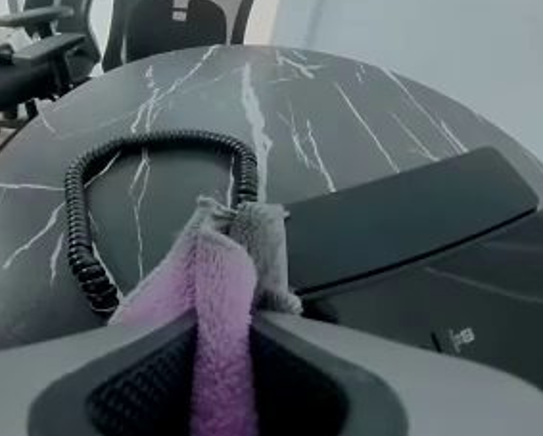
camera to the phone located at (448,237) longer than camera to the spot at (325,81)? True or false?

false

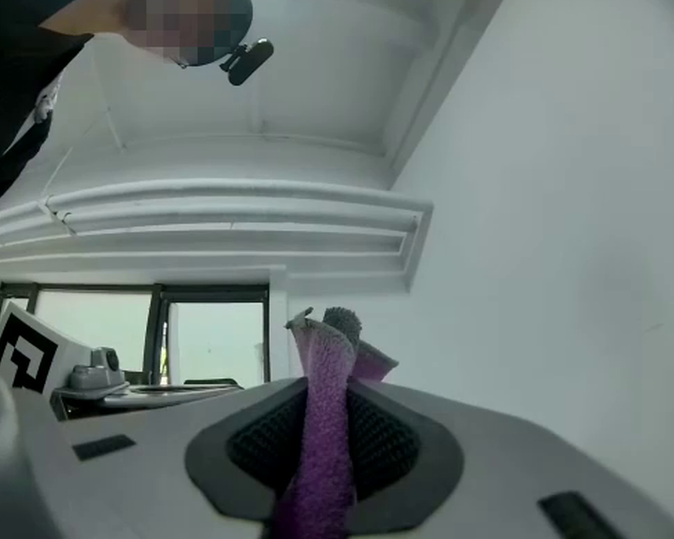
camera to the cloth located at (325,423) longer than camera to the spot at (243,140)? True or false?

false

